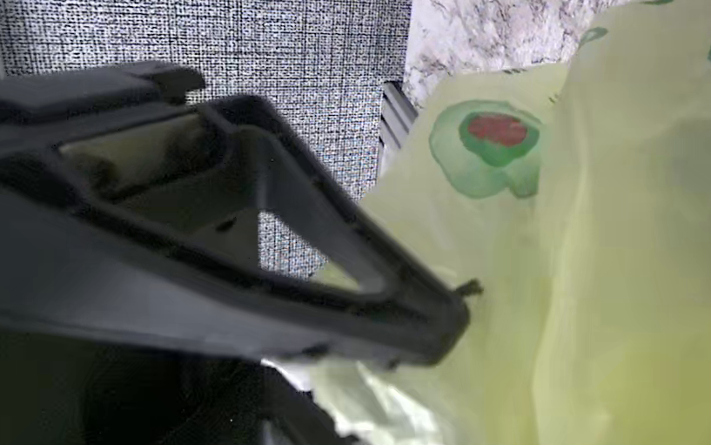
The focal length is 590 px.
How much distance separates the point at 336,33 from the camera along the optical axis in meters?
0.699

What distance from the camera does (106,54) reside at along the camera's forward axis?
2.157ft

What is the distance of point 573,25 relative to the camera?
1.157 ft

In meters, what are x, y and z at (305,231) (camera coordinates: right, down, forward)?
(-0.009, 0.001, 0.135)

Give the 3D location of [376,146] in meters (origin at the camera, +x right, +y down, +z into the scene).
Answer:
(0.032, -0.097, 0.799)

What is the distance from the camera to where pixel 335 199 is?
0.128 metres

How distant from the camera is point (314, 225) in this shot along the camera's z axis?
5.20 inches

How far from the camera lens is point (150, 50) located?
66.5 cm

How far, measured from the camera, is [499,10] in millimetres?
451

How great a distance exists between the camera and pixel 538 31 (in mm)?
397

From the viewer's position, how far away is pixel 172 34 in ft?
2.168
